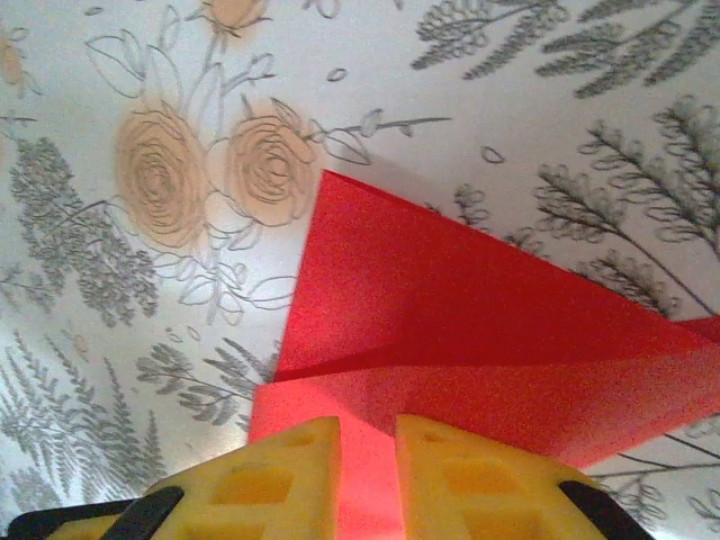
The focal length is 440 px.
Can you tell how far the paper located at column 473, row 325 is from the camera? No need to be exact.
8 centimetres
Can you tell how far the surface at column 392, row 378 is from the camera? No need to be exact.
10 centimetres
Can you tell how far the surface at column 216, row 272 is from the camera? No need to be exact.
12 centimetres
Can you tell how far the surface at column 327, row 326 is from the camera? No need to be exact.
10 centimetres
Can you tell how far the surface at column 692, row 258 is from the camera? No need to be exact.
7 centimetres
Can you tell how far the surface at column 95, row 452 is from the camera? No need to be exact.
19 centimetres
